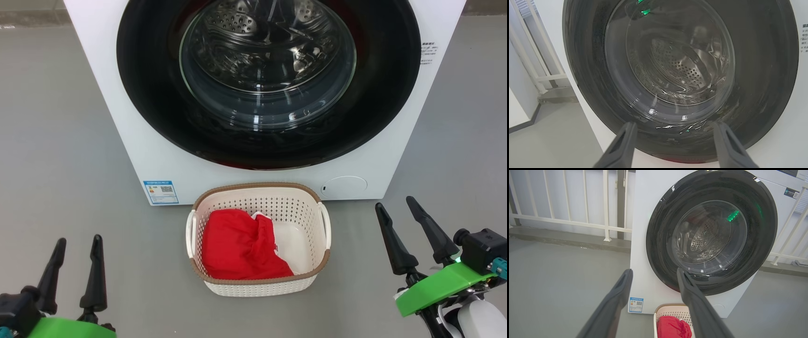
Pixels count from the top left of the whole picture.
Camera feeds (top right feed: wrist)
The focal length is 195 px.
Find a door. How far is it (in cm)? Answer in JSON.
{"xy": [760, 53], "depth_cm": 29.6}
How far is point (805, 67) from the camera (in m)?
0.315
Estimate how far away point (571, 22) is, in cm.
39.2
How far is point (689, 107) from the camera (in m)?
0.460
